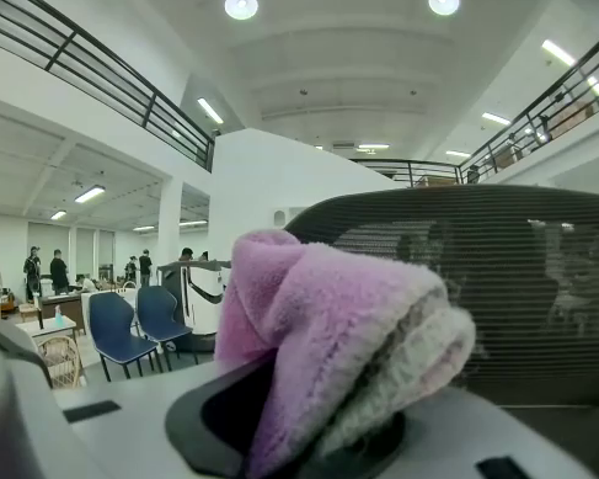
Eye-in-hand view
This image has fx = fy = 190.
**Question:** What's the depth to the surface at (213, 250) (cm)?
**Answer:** 312.1cm.

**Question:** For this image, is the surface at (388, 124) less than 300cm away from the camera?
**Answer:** No.

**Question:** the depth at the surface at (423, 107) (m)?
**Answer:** 4.659m.

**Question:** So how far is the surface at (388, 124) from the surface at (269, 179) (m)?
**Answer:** 5.312m.

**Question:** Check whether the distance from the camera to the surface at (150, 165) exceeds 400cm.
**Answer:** No.

